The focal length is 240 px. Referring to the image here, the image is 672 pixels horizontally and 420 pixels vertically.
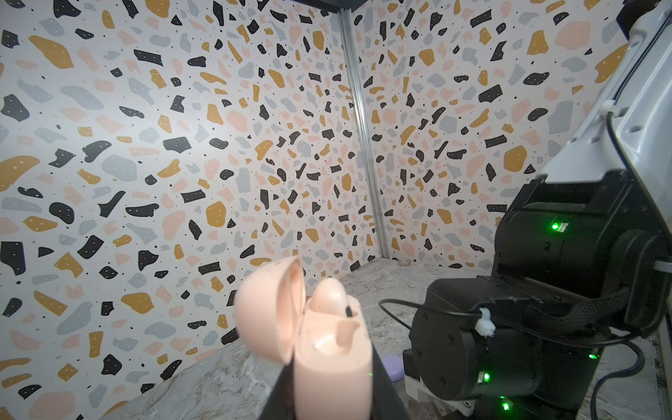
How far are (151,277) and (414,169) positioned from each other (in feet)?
2.831

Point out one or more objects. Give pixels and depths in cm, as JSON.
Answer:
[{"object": "lid", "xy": [270, 312], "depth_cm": 7.2}]

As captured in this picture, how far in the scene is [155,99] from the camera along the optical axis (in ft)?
1.849

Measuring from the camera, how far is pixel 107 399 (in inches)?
19.94

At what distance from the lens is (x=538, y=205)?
0.184m

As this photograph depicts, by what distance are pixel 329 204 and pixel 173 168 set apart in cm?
49.6

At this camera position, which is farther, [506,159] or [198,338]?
[506,159]

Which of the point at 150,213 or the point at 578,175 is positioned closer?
the point at 578,175

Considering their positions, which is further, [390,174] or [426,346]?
[390,174]

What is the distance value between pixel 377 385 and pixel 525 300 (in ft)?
0.437

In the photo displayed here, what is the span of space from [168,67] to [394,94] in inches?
27.47

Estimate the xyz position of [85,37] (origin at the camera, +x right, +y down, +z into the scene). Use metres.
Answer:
(-0.507, -0.356, 0.489)

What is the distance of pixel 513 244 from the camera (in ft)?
0.618

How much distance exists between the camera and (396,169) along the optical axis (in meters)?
0.941

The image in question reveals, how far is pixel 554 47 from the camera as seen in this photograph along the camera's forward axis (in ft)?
1.844

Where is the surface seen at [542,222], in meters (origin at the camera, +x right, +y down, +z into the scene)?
(0.154, 0.001, 0.172)

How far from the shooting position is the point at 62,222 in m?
0.466

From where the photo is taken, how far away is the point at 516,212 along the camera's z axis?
19.3cm
